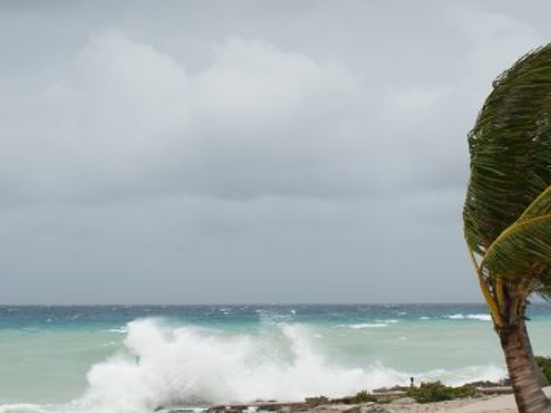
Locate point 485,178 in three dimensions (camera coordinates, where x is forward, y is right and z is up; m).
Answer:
(12.22, 2.67, 0.35)

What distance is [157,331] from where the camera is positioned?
36.1 metres

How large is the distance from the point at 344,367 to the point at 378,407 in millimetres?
20938

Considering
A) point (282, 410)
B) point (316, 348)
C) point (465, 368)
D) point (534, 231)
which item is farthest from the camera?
point (316, 348)

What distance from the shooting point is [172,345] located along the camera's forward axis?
3240 cm

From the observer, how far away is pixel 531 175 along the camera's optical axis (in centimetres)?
1230

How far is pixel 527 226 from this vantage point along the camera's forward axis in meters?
11.2

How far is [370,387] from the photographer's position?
117ft

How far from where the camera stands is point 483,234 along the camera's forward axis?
12.3m

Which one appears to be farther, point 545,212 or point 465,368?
point 465,368

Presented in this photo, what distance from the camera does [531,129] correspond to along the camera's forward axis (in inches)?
480

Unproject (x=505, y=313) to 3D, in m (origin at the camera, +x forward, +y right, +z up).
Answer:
(11.89, 2.86, -1.33)

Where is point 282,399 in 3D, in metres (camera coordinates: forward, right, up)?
(31.01, 0.22, -6.35)

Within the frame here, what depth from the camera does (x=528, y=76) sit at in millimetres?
12237

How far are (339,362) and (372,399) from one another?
2263cm

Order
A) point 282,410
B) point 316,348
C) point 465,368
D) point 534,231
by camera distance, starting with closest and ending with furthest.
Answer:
point 534,231, point 282,410, point 465,368, point 316,348

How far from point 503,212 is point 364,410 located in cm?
1114

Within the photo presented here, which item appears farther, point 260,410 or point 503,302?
point 260,410

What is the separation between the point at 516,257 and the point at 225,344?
28.1 m

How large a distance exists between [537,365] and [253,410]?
24.6 ft

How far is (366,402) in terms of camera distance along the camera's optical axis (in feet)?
78.2

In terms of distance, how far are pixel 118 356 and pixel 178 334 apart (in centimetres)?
1293

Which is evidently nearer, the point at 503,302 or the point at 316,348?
the point at 503,302
